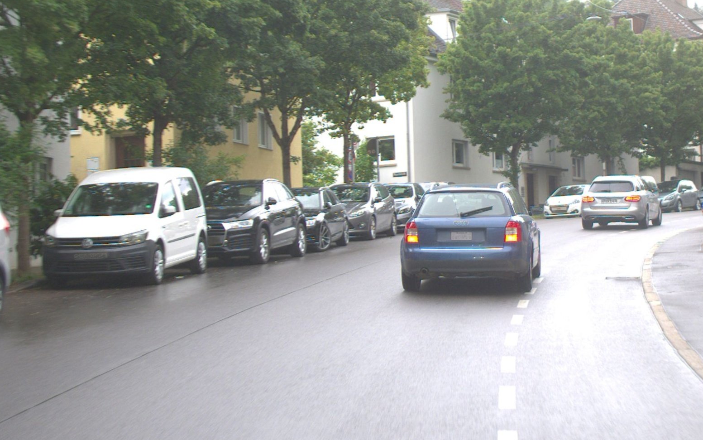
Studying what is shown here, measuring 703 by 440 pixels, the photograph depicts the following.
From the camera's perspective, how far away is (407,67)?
43.1 m

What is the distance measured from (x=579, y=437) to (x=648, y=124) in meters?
69.4

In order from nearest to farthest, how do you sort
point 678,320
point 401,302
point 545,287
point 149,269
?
point 678,320
point 401,302
point 545,287
point 149,269

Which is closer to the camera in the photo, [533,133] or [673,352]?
[673,352]

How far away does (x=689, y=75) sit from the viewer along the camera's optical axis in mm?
78328

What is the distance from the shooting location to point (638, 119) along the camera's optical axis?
76130 millimetres

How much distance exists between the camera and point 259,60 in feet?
128

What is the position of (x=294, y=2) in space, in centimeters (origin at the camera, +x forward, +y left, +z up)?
(3332, 121, 465)

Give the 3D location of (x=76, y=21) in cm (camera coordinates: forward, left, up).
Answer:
(2374, 421, 302)

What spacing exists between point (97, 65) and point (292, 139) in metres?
14.7

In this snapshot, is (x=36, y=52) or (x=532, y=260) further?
(x=36, y=52)

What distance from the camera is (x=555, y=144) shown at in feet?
249

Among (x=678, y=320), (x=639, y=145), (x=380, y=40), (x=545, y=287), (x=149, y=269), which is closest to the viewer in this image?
(x=678, y=320)

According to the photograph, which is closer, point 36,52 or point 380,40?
point 36,52

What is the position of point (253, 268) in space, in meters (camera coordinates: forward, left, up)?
(26.29, 1.66, -0.82)

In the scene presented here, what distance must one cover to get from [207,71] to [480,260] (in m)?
16.8

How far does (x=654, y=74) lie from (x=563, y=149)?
660cm

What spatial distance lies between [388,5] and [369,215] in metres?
5.55

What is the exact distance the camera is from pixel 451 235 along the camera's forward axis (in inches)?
755

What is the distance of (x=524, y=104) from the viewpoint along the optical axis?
65535 mm

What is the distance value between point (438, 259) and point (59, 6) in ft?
25.7

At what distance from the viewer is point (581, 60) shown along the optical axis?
209 feet

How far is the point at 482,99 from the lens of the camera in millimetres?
63619
